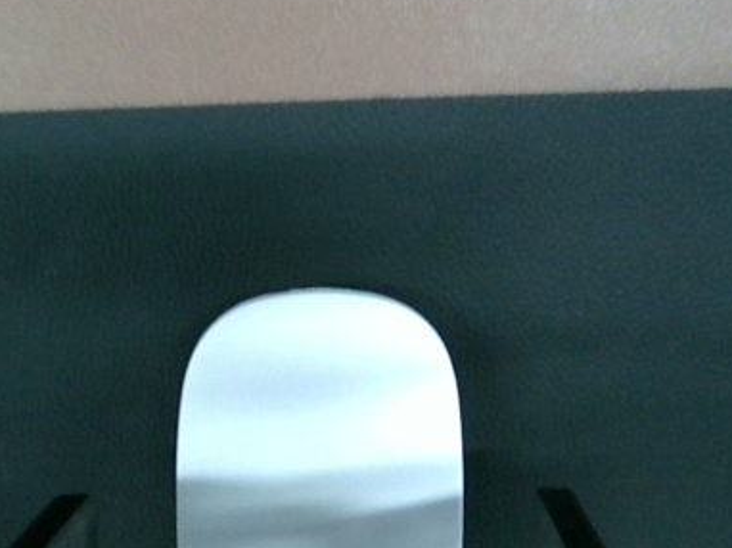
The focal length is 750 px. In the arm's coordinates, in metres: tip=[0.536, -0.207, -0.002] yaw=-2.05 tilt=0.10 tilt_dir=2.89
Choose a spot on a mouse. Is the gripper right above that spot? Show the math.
Mouse: at (319, 464)
Spot straight below the gripper: (319, 505)
Offset right in the picture ~ 0.001 m
Offset up in the picture ~ 0.013 m
Picture right, in the arm's axes = (cos(yaw), sin(yaw)) = (cos(-2.05), sin(-2.05)) = (-0.461, -0.887)
Picture up, in the arm's axes = (-sin(yaw), cos(yaw)) = (0.887, -0.461)
Move = offset right * picture right + offset up * picture up = 0.001 * (-0.461, -0.887) + 0.013 * (0.887, -0.461) = (0.011, -0.007) m
Target = tip + move = (0.536, -0.207) + (0.011, -0.007) = (0.547, -0.214) m
Length of the move = sqrt(0.011**2 + (-0.007)**2) = 0.013 m
Lined up (within 0.02 m)? 0.013 < 0.02, so yes
